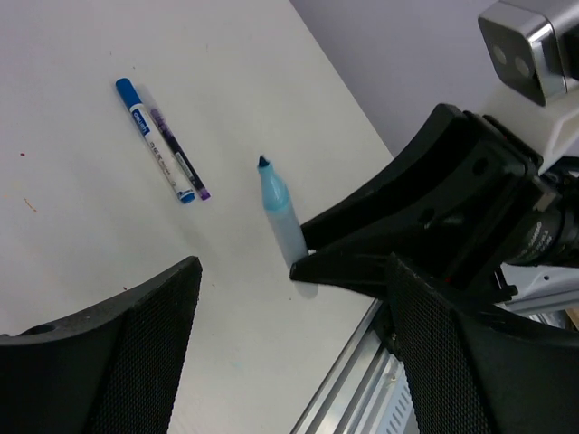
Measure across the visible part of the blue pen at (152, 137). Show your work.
True size: about 14.3 cm
Opposite edges: (119, 80), (189, 201)
Size in the image = sqrt((189 - 119)^2 + (201 - 80)^2) = 140 px
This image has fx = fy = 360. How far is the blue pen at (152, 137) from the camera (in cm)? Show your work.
Distance = focal length * true size / size in the image = 360 * 14.3 / 140 = 36.8 cm
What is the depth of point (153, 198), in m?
0.34
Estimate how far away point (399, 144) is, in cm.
76.3
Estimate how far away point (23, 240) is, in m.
0.27
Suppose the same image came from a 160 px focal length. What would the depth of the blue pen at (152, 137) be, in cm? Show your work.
Distance = focal length * true size / size in the image = 160 * 14.3 / 140 = 16.3 cm
